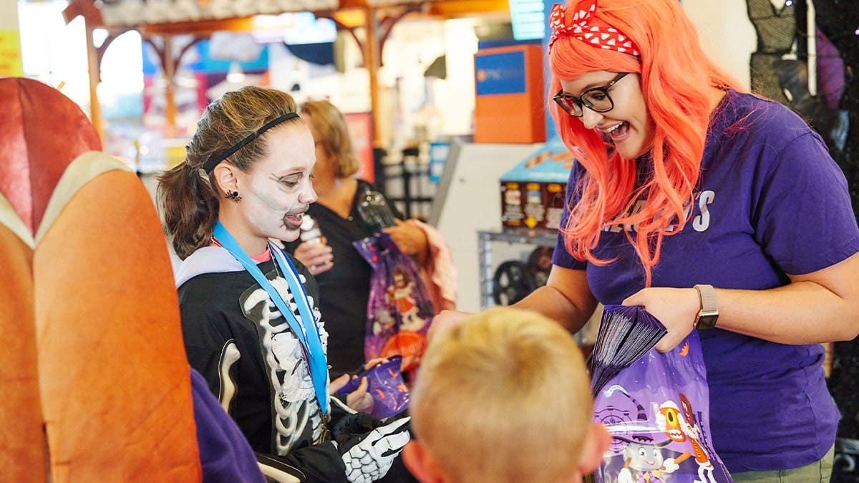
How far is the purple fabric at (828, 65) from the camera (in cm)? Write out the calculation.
Edges: (827, 37), (831, 109)
True size ≈ 21.8 cm
Size in pixels = √((831 - 827)² + (109 - 37)²) = 72 px
Focal length ≈ 870 px
Distance = focal length × true size / size in pixels = 870 × 21.8 / 72 = 263.4 cm
